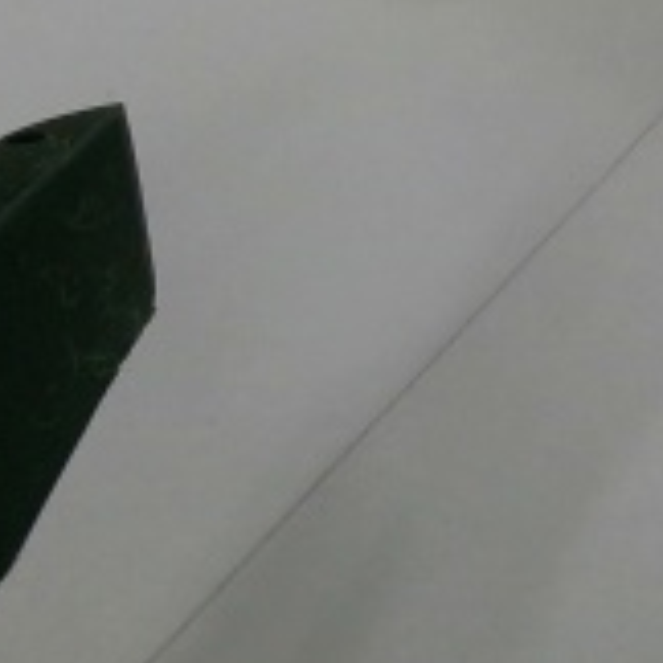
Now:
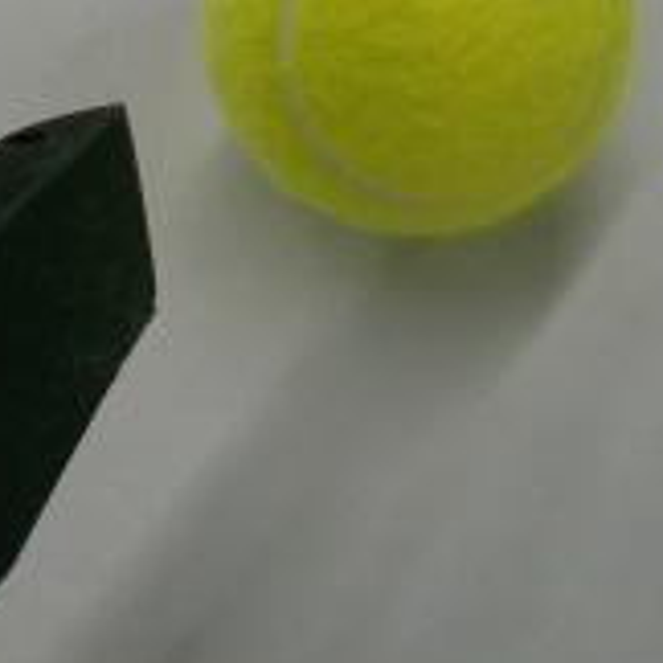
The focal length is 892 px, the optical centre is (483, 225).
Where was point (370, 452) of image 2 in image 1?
[415, 1]
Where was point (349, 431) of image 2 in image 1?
out of view
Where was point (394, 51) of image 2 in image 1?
out of view
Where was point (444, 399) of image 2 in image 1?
out of view
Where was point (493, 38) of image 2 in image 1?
out of view
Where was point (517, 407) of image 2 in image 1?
out of view
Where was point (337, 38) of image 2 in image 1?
out of view
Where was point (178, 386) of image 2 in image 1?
out of view
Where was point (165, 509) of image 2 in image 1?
[289, 15]
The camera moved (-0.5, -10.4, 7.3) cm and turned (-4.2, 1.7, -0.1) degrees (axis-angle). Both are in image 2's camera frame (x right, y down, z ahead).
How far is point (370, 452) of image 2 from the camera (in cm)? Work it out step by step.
In image 1: (415, 1)
Lens distortion: small
Corrected for the turn = (415, 1) rotated by (4.2, -1.7, 0.1) degrees = (387, -71)
Shift in y = -71 - 452 = -523 px
Pixels from centre = -71 - 225 = -296 px
Depth = (focal length · move down - pixels from centre · move ahead) / shift = (892 · (-10.4) - (-296) · 7.3) / (-523) = (-9276.8 - (-2160.8)) / (-523) = -7116 / (-523) = 13.6 cm
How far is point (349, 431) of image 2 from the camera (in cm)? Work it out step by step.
In image 1: out of view, so can't triangulate
Depth by eye ≈ 13.8 cm
